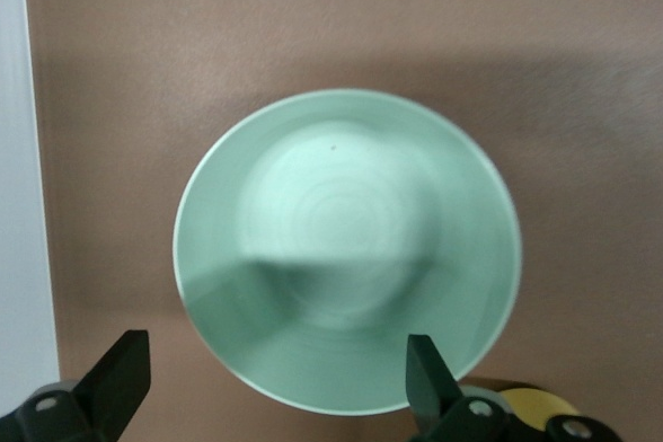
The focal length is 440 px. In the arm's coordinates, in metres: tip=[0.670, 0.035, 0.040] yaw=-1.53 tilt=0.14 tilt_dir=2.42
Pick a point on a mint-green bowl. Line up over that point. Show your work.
Mint-green bowl: at (346, 224)
Where the gripper would land: (290, 319)
Gap right in the image ~ 0.025 m
Gap up in the image ~ 0.042 m
Image right, in the arm's axes = (cos(yaw), sin(yaw)) = (cos(-1.53), sin(-1.53)) = (0.041, -0.999)
Image up, in the arm's axes = (-sin(yaw), cos(yaw)) = (0.999, 0.041)
Move = gap right * image right + gap up * image up = 0.025 * (0.041, -0.999) + 0.042 * (0.999, 0.041) = (0.043, -0.023) m
New position = tip + move = (0.670, 0.035) + (0.043, -0.023) = (0.713, 0.012) m
Length of the move = sqrt(0.043**2 + (-0.023)**2) = 0.049 m
Lined up already (within 0.02 m)? 0.049 >= 0.02, so no
